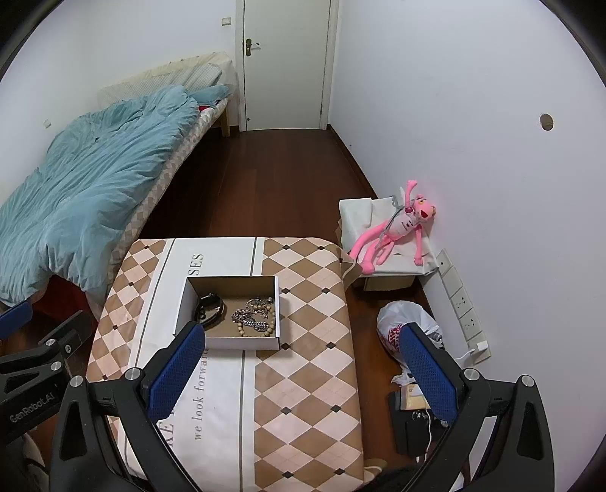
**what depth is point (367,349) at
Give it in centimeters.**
84.0 centimeters

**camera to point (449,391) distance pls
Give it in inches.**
2.4 inches

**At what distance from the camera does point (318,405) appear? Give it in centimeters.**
34.1 centimeters

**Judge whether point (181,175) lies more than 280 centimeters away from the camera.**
No

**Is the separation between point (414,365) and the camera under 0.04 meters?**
No

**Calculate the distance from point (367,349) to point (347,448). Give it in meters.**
0.583 meters

